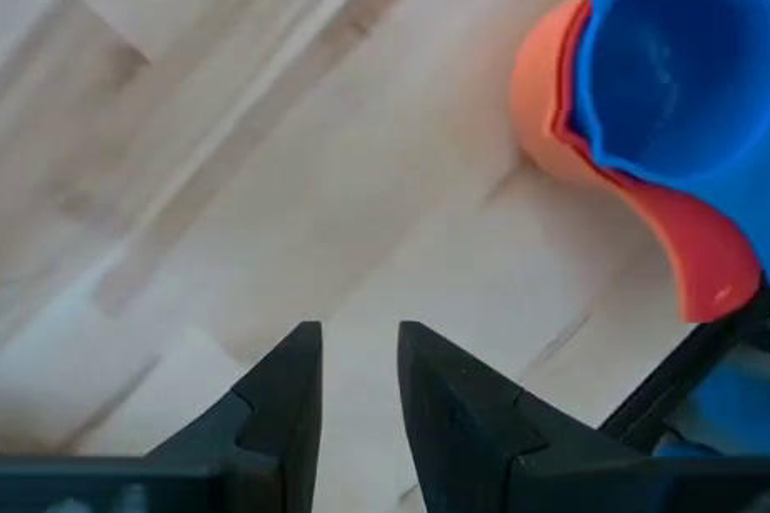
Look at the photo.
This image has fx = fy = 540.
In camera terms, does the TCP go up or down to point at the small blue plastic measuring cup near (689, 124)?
up
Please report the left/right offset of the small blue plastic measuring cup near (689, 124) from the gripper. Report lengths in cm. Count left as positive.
-13.6
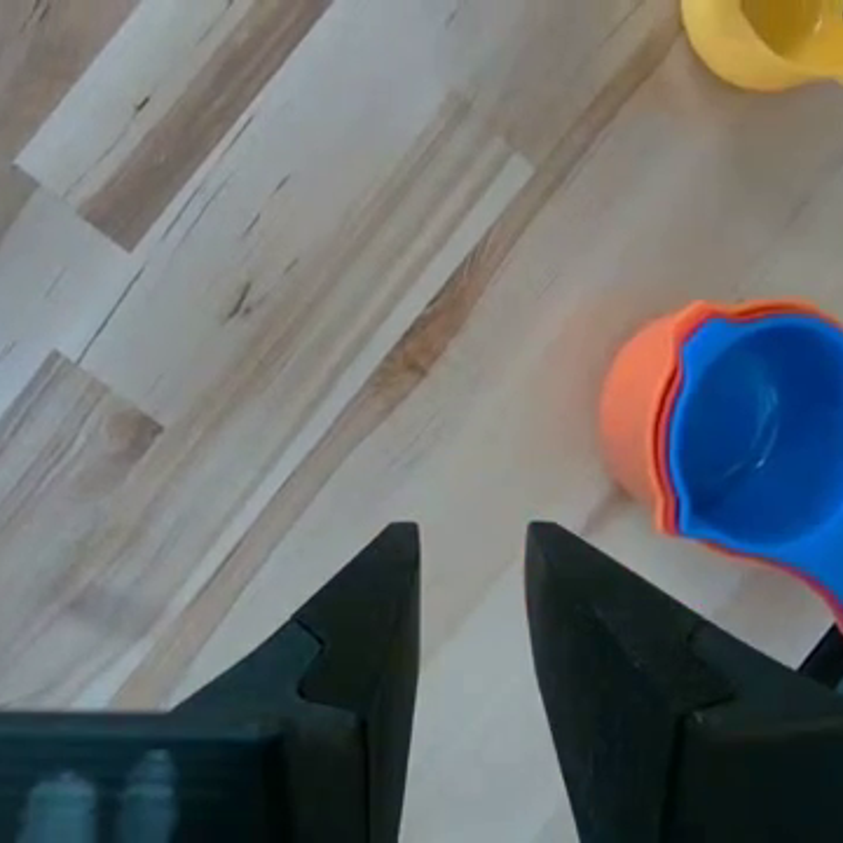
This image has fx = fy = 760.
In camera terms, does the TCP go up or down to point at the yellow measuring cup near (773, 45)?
up
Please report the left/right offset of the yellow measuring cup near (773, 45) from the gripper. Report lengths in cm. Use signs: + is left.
-10.8
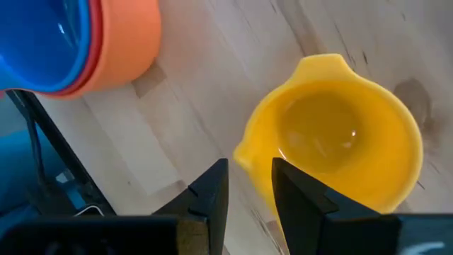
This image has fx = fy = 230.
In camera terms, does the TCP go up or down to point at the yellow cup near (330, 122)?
up
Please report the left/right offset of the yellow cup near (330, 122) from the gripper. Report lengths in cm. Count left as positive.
-4.6
